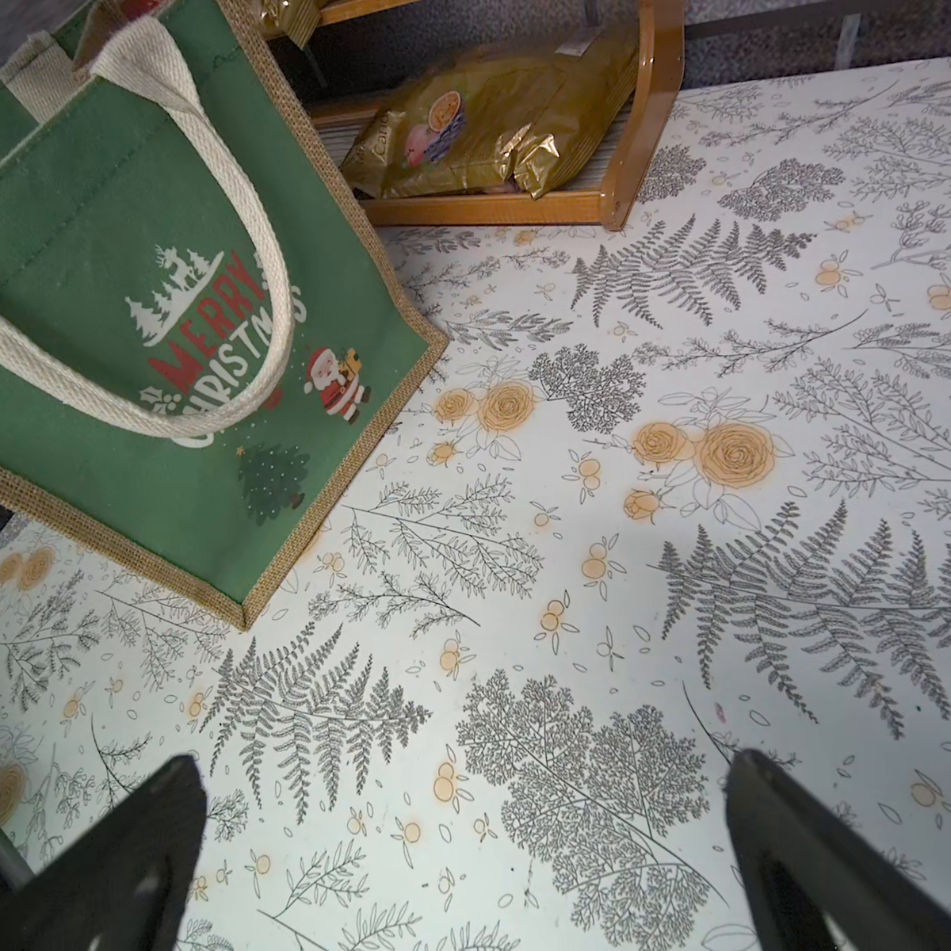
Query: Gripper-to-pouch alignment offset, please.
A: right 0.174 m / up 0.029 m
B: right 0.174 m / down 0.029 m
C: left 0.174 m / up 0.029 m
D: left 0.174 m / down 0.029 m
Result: C
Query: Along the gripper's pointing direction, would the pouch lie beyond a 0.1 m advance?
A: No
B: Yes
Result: B
